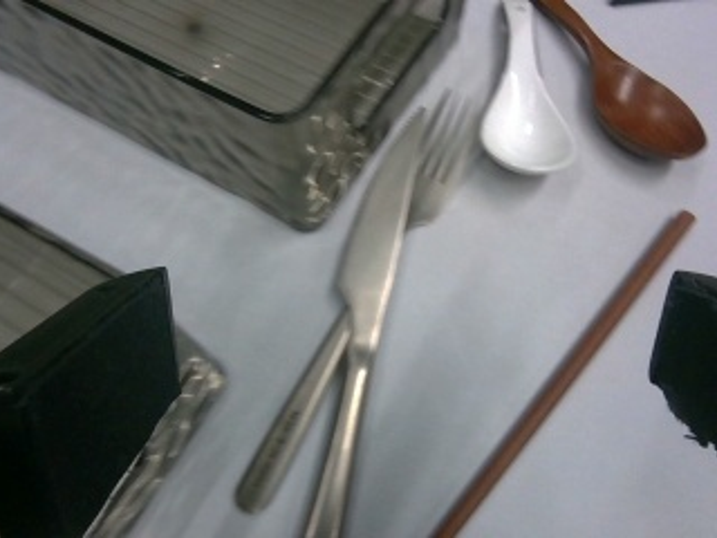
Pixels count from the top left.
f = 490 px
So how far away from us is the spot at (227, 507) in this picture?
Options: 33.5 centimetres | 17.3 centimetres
17.3 centimetres
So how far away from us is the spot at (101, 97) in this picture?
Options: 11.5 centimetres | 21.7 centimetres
21.7 centimetres
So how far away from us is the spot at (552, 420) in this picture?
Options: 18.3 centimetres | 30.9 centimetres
18.3 centimetres
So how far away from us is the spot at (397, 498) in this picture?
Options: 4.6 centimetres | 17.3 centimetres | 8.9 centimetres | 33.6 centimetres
17.3 centimetres
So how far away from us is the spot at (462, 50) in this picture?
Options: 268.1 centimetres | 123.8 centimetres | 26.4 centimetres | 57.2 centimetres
26.4 centimetres
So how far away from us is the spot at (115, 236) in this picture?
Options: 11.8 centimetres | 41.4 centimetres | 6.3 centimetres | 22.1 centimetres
22.1 centimetres
